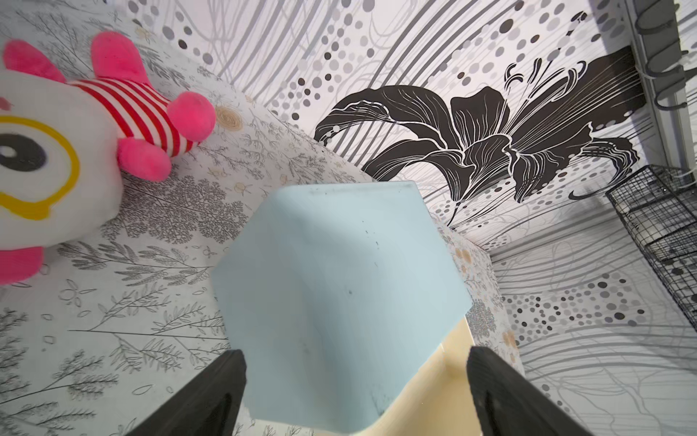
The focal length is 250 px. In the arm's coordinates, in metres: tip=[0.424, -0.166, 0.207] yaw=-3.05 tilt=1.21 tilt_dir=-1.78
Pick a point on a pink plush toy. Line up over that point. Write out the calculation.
Pink plush toy: pixel (156, 121)
Spot straight below the gripper: (216, 389)
Gap right in the image ≈ -0.124 m
Gap up in the image ≈ 0.181 m
Image right, in the arm's axes = (cos(yaw), sin(yaw)) = (cos(-3.05), sin(-3.05)) = (-0.996, -0.091)
Image up, in the arm's axes = (-sin(yaw), cos(yaw)) = (0.091, -0.996)
Move = gap right · image right + gap up · image up = -0.124 · (-0.996, -0.091) + 0.181 · (0.091, -0.996) = (0.140, -0.169) m
New position = tip + move = (0.424, -0.166) + (0.140, -0.169) = (0.564, -0.335) m
Distance to move = √(0.140² + (-0.169)²) = 0.219 m
Already lined up (within 0.02 m)? 0.219 ≥ 0.02, so no
